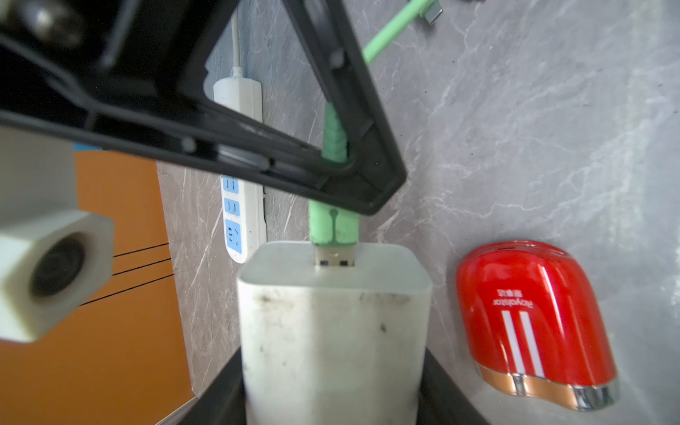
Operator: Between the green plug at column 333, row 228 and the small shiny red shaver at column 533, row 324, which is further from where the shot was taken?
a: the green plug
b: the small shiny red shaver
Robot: b
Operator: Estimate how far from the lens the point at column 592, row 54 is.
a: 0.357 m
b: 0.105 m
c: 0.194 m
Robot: b
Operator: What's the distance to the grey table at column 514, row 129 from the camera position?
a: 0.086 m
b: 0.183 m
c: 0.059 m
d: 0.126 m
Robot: d
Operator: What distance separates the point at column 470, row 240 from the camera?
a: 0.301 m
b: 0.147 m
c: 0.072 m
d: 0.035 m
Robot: b
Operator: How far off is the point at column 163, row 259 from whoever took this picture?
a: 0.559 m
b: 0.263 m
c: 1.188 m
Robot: a
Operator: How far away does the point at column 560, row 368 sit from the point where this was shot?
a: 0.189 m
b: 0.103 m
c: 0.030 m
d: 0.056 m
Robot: b
